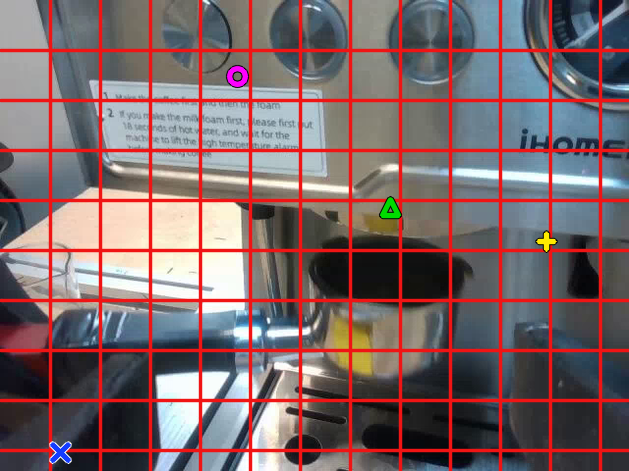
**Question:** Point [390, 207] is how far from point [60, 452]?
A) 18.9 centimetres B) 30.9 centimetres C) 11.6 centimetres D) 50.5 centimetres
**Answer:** C

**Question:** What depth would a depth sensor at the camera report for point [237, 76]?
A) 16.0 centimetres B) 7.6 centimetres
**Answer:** A

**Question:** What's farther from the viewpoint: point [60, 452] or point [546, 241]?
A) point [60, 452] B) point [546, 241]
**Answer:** B

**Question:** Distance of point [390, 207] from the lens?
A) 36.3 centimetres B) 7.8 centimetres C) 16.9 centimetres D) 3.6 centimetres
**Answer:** C

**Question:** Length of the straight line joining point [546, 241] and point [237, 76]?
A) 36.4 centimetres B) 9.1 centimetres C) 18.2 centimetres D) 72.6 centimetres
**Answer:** C

